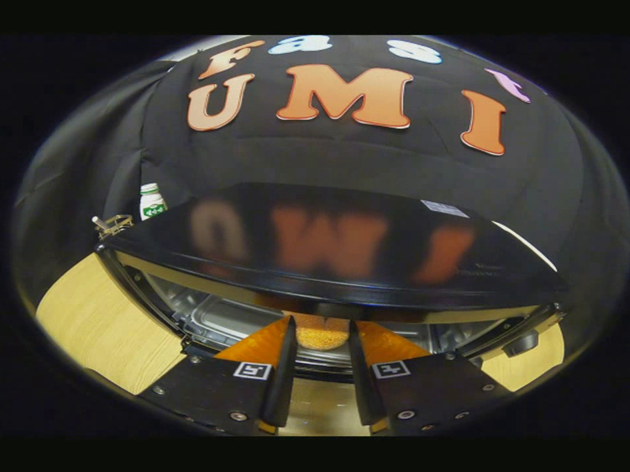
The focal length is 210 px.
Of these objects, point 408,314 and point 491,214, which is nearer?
point 408,314

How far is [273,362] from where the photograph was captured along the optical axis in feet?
0.285

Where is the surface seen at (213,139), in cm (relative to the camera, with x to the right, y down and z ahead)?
(-33.4, -36.5, 58.3)

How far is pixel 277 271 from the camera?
10.5 cm

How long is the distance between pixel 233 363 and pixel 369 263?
0.093 m

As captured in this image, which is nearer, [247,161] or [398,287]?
[398,287]

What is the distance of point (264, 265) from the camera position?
0.356 ft

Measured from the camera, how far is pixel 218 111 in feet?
1.702

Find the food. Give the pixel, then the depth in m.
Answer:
(321,333), 0.150 m

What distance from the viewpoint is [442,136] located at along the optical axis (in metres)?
0.439

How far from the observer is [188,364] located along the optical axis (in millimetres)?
66

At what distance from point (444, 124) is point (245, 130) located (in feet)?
1.857

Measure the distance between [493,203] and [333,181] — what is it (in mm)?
511

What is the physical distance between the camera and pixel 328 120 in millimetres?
491

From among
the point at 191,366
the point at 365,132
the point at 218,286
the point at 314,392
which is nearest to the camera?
the point at 191,366

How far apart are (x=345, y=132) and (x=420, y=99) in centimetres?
24.0

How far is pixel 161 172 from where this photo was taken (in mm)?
655

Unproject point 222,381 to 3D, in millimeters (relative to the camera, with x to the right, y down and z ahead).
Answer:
(-38, 66, 60)
